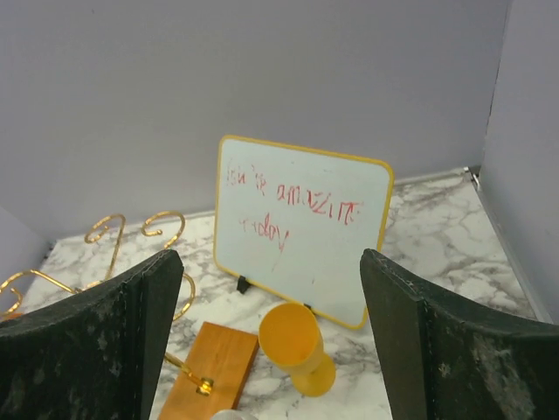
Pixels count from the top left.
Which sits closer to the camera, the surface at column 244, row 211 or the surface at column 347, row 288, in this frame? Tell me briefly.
The surface at column 347, row 288 sits closer.
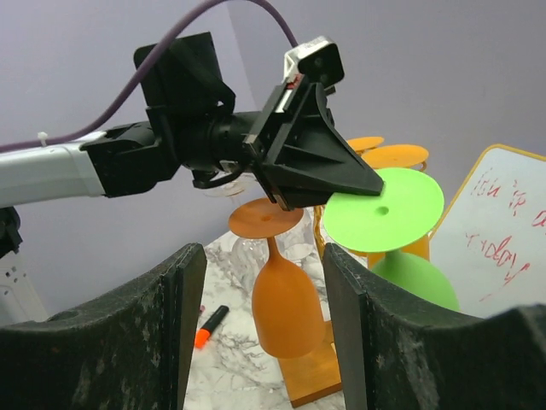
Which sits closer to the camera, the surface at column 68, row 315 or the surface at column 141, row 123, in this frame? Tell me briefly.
The surface at column 68, row 315 sits closer.
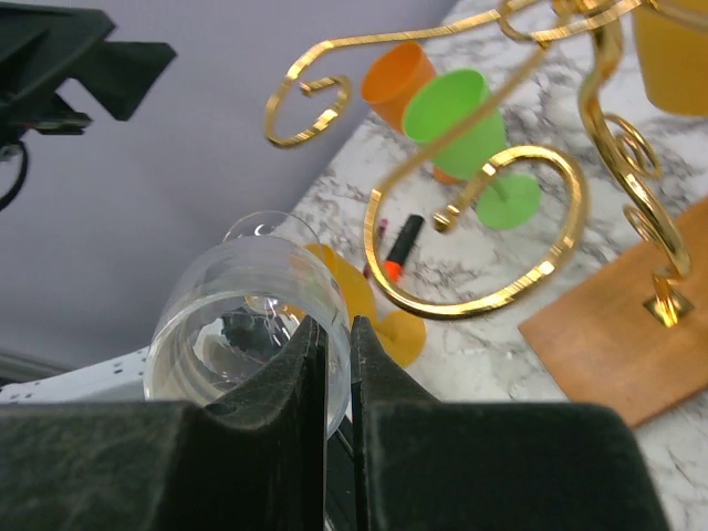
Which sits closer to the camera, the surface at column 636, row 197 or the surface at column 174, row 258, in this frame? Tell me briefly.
The surface at column 636, row 197 sits closer.
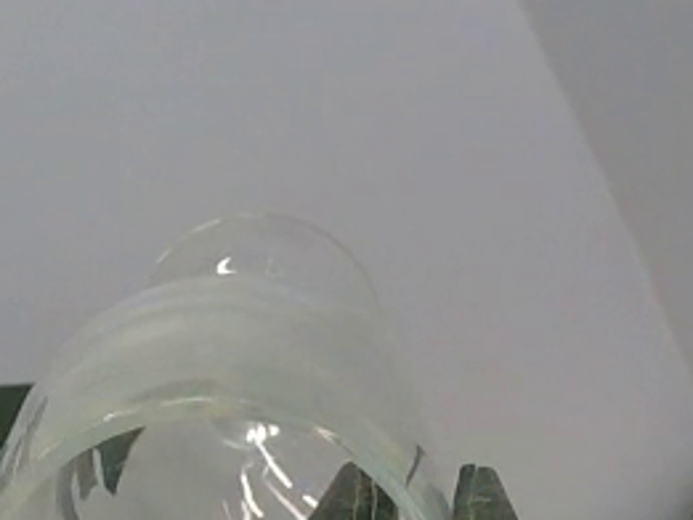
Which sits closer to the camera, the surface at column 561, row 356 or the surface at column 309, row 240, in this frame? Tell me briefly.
The surface at column 309, row 240 sits closer.
